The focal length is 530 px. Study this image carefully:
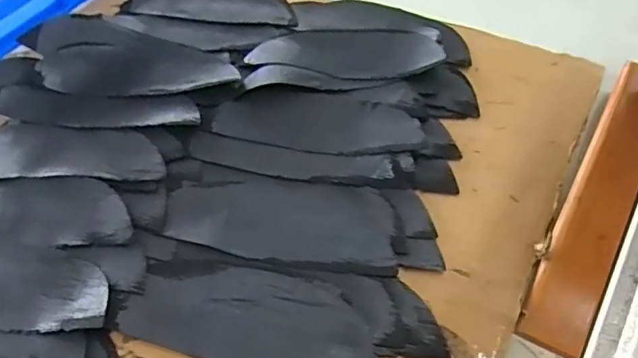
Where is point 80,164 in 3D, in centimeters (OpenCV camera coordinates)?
(-14.3, -0.9, 32.1)

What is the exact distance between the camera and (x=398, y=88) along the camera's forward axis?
347 mm

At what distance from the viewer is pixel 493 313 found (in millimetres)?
256

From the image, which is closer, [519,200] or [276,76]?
[519,200]

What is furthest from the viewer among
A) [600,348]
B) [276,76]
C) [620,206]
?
[276,76]

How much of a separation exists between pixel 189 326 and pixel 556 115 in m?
0.249

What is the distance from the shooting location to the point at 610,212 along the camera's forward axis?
0.907 ft

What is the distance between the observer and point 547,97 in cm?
33.5

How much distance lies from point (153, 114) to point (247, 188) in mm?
86

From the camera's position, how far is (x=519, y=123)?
0.326m

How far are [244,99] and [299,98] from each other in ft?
0.121

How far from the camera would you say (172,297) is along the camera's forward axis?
10.78 inches

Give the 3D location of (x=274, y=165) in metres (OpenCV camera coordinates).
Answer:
(-0.027, -0.008, 0.320)

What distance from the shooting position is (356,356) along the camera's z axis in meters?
0.245

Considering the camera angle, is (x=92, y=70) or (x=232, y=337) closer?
(x=232, y=337)

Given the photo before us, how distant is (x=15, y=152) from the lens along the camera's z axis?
33.2cm

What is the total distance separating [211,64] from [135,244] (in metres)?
0.146

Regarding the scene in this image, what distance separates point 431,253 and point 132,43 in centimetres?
26.5

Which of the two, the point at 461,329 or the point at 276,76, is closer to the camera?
the point at 461,329

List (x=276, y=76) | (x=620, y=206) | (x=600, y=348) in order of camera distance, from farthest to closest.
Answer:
(x=276, y=76) > (x=620, y=206) > (x=600, y=348)

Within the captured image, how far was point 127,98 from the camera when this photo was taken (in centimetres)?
36.1

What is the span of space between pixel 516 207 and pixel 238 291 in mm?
158

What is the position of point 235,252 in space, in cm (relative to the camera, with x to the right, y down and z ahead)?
(-4.4, 3.9, 28.4)
